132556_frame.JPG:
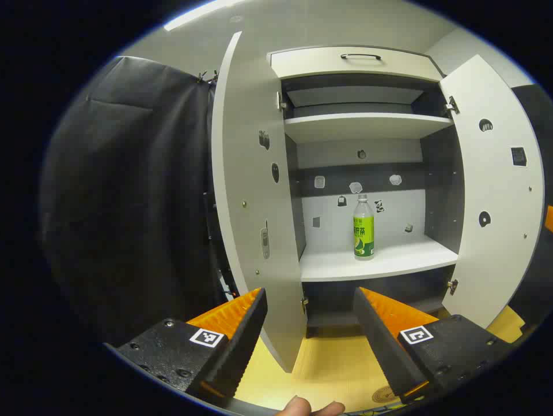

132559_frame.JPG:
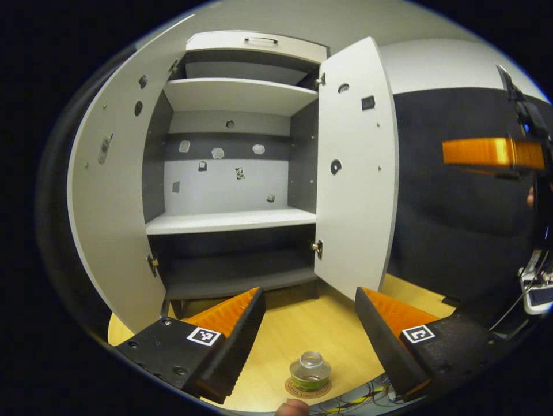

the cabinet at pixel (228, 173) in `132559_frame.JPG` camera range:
66.7 cm.
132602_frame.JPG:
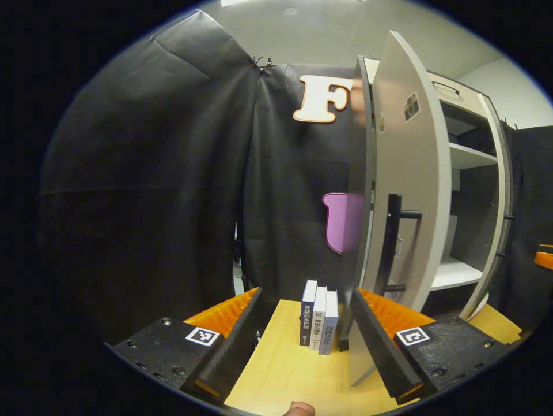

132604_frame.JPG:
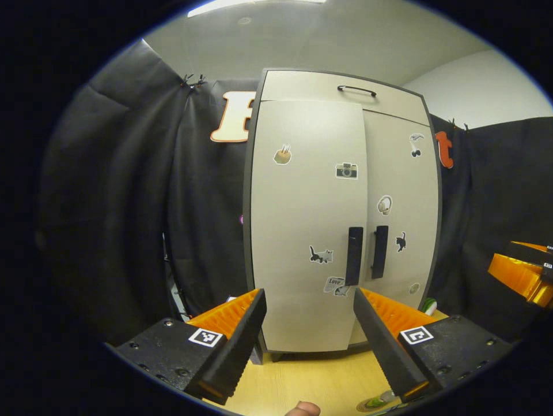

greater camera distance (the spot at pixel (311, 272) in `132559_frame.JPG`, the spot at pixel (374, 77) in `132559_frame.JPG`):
The spot at pixel (311, 272) in `132559_frame.JPG`.
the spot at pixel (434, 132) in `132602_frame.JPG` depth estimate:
10.2 cm.
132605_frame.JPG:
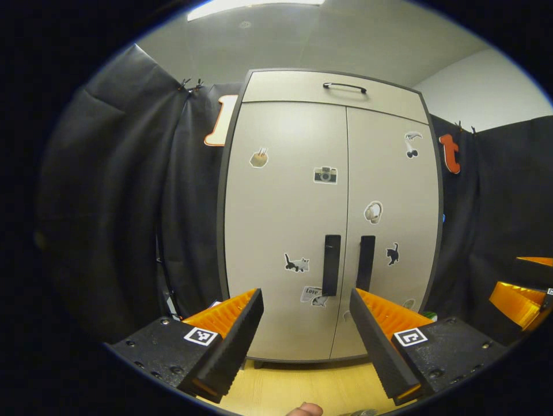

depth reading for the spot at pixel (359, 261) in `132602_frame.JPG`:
34.8 cm.
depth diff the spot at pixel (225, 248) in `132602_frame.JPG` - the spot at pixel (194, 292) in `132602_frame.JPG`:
16.4 cm.
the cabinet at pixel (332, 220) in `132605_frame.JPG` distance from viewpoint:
34.0 cm.
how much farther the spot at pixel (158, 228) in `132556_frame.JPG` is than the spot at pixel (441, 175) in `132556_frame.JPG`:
12.5 cm.
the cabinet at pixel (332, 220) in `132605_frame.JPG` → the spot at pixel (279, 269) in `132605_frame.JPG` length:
15.4 cm.
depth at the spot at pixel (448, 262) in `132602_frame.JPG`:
44.1 cm.
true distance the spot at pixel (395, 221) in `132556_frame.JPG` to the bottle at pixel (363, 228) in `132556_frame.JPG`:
24.6 cm.
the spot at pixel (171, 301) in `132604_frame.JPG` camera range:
61.4 cm.
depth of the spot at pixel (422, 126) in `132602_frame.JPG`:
12.2 cm.
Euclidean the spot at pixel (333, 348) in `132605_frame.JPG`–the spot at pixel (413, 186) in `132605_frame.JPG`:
49.8 cm.
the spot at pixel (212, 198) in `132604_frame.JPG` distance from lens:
73.6 cm.
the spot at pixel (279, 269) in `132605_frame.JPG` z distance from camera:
34.7 cm.
